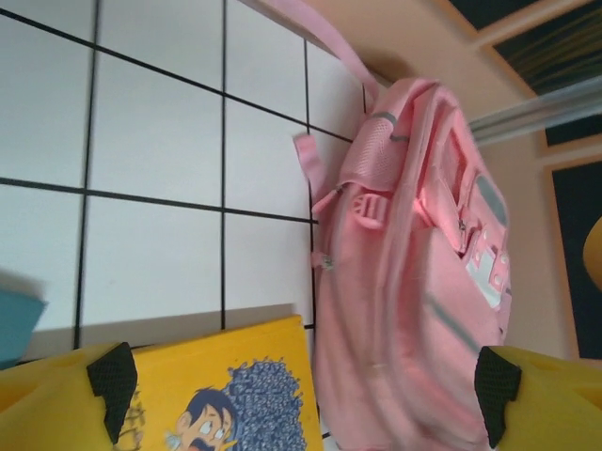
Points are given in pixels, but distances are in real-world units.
distance from the spot at (535,230) to the spot at (407,293) is roughly 446 millimetres
The z-distance from the camera to the spot at (212,289) is 284 millimetres.
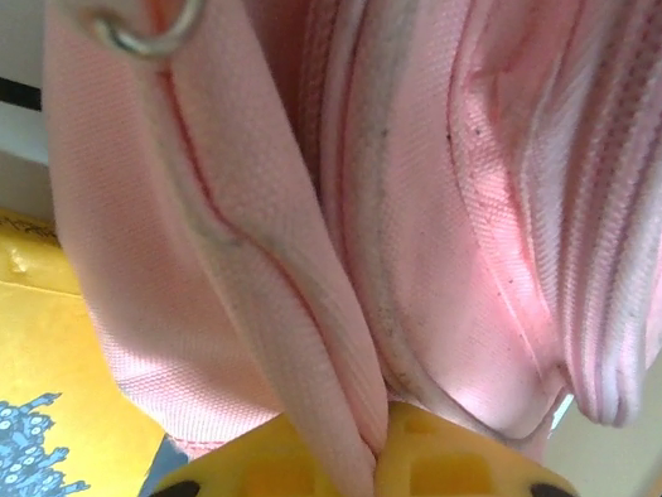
distance from the spot at (409,126) to the spot at (216,437) is roughly 69 millimetres
The z-distance from the camera to the spot at (216,437) is 98 millimetres.
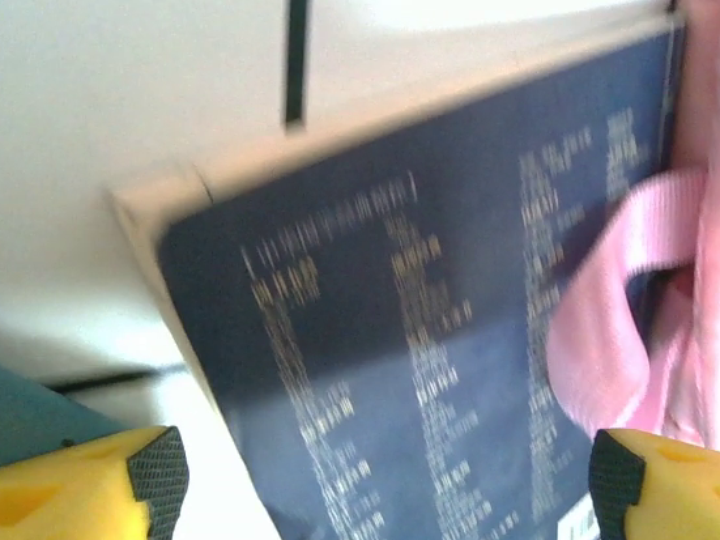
distance from the spot at (54,366) to the spot at (366,144) is roughly 63 millimetres
The z-distance from the camera to the spot at (366,144) is 85 millimetres.
